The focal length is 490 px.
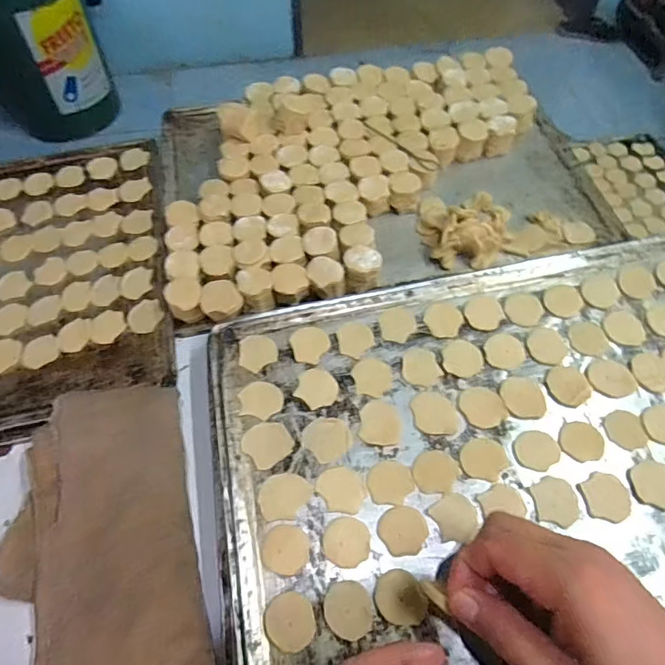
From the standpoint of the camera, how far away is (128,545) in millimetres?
328

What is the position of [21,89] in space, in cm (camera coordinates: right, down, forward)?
(-116.4, -91.1, 182.1)

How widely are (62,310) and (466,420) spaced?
0.37m

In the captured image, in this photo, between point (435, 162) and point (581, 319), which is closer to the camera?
point (581, 319)

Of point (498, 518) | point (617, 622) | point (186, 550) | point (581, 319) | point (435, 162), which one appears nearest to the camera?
point (617, 622)

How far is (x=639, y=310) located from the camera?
15.88 inches

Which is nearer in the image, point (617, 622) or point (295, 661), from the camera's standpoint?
point (617, 622)

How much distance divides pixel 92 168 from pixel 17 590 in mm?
422

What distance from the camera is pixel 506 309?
0.41m

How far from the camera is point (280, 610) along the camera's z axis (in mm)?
296

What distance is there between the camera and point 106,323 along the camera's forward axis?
445 millimetres

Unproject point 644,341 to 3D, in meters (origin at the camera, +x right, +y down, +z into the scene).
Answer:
(0.250, 0.007, 0.390)

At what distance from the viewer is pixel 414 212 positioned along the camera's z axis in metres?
0.51

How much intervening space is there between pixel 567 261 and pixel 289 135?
1.033 ft

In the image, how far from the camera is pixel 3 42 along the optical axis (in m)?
1.71

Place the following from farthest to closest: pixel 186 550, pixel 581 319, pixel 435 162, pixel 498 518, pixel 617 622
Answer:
pixel 435 162
pixel 581 319
pixel 186 550
pixel 498 518
pixel 617 622

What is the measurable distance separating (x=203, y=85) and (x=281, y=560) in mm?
2221

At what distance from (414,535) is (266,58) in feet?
7.30

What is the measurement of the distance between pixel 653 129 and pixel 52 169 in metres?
1.92

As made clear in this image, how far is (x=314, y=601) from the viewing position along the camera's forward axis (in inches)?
11.77

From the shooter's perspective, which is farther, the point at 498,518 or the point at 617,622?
the point at 498,518

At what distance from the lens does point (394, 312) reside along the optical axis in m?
0.41

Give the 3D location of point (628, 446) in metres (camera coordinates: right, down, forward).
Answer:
(0.212, 0.082, 0.349)
